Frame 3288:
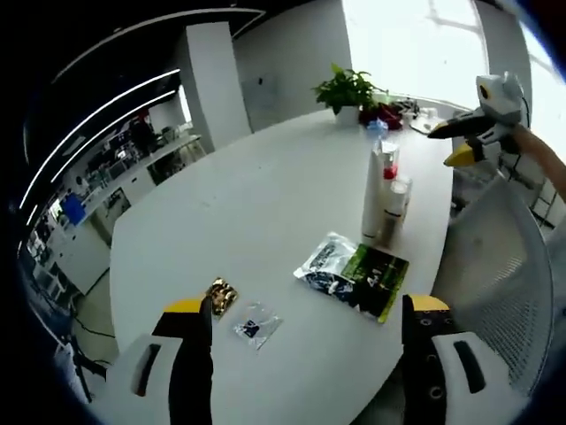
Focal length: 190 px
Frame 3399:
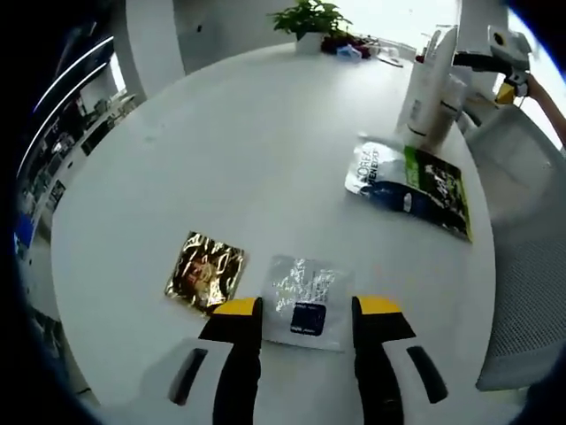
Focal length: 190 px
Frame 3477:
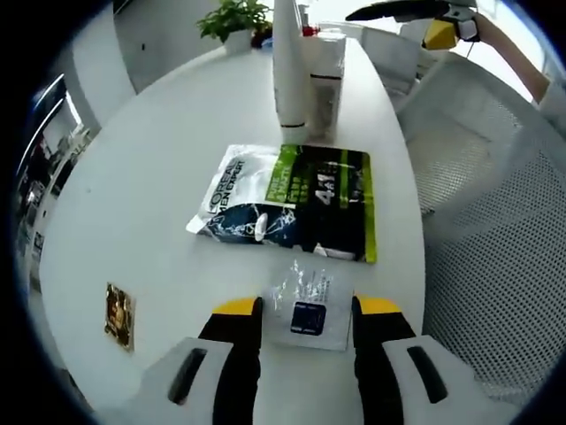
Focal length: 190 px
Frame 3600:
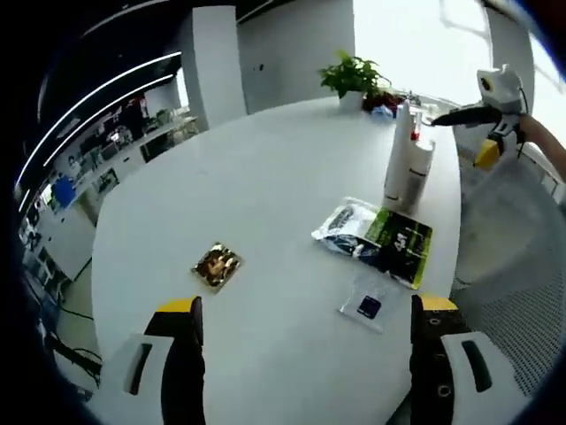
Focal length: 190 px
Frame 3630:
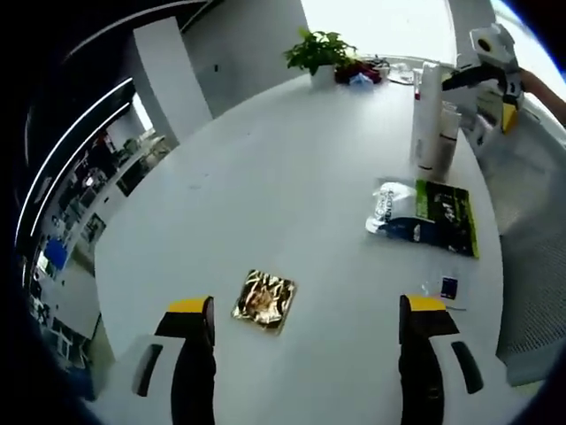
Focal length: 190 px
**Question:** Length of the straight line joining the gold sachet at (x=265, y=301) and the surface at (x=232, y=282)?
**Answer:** Somewhere around 2.1 inches.

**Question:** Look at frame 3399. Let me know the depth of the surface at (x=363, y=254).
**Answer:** I'd say 5.5 inches.

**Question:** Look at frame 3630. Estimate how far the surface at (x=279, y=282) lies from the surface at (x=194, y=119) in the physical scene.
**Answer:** Estimated: 112.0 inches.

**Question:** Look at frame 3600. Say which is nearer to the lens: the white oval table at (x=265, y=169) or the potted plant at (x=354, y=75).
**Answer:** Closer: the white oval table

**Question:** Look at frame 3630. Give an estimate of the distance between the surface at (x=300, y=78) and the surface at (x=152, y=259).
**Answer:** Roughly 63.9 inches.

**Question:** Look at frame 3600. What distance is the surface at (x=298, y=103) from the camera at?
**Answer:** Estimated at 48.6 inches.

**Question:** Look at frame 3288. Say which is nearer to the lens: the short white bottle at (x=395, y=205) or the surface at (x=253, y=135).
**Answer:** The short white bottle at (x=395, y=205) is the nearer one.

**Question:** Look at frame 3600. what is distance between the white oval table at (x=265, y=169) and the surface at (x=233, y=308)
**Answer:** Best guess: 12.7 inches.

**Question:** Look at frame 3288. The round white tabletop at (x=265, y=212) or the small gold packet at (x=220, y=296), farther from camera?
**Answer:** That's the round white tabletop.

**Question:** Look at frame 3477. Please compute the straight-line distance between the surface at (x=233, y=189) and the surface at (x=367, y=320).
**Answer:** Roughly 6.0 inches.

